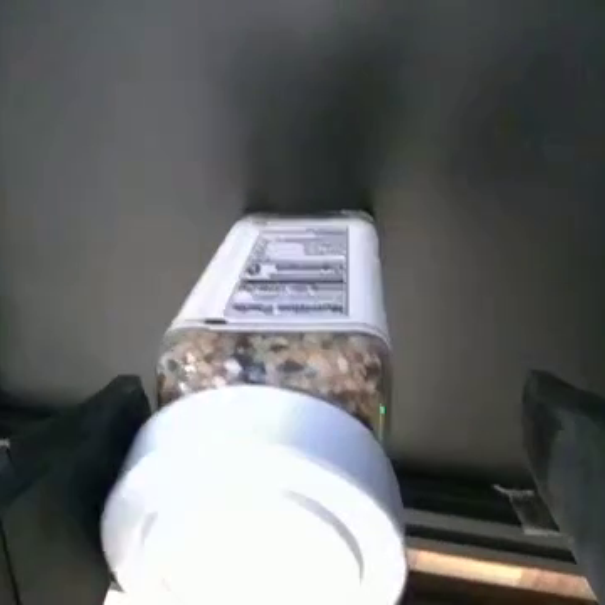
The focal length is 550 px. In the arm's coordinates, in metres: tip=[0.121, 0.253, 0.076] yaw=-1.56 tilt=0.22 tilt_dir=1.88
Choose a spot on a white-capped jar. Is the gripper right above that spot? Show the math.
White-capped jar: pixel (273, 394)
Spot straight below the gripper: (334, 404)
Offset right in the picture ≈ -0.006 m
Offset up in the picture ≈ 0.018 m
Picture right, in the arm's axes = (cos(yaw), sin(yaw)) = (cos(-1.56), sin(-1.56)) = (0.011, -1.000)
Picture up, in the arm's axes = (-sin(yaw), cos(yaw)) = (1.000, 0.011)
Move = offset right · picture right + offset up · picture up = -0.006 · (0.011, -1.000) + 0.018 · (1.000, 0.011) = (0.018, 0.006) m
Target = tip + move = (0.121, 0.253) + (0.018, 0.006) = (0.139, 0.259) m
Distance to move = √(0.018² + 0.006²) = 0.019 m
Lined up (within 0.02 m)? 0.019 < 0.02, so yes
